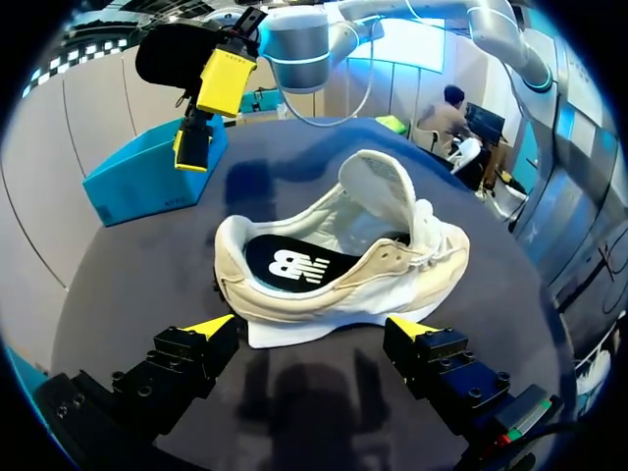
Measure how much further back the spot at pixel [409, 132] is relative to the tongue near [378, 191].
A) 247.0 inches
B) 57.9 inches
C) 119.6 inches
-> B) 57.9 inches
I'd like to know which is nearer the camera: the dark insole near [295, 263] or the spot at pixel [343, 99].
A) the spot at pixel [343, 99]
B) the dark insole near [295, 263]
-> B) the dark insole near [295, 263]
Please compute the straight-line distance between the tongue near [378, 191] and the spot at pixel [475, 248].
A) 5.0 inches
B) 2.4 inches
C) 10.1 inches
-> C) 10.1 inches
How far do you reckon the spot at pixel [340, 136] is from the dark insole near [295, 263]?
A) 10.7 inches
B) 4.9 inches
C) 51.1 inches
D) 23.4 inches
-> D) 23.4 inches
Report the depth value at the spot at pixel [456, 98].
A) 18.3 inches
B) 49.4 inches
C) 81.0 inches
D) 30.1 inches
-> B) 49.4 inches
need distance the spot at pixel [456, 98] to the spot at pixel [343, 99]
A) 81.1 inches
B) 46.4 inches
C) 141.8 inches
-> B) 46.4 inches
